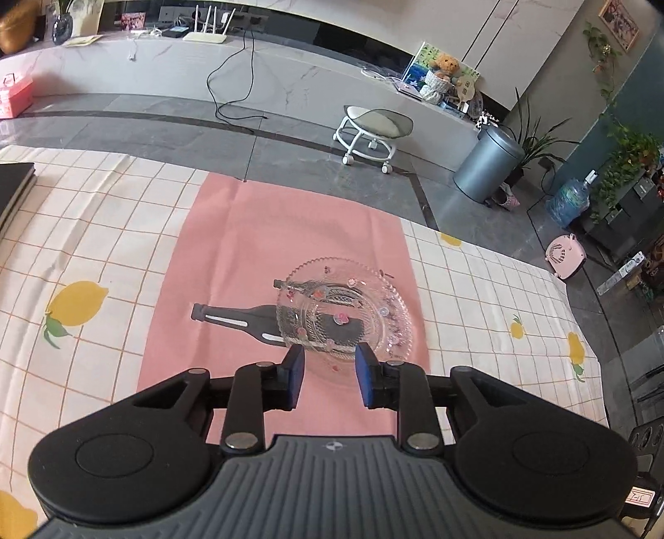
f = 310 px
distance from camera to the pink placemat seen at column 257, row 232? Give it in meters. Digits only.
=> 0.344
Give a pixel on the stool, and its distance along the optical axis in meters.
=> column 374, row 125, 1.126 meters
I want to know how far pixel column 403, row 212 is from the camera. Give it in meters. Digits only.
=> 1.191
Locate the lemon-print checked tablecloth and estimate the distance from the camera (meters).
=> column 490, row 299, 0.432 meters
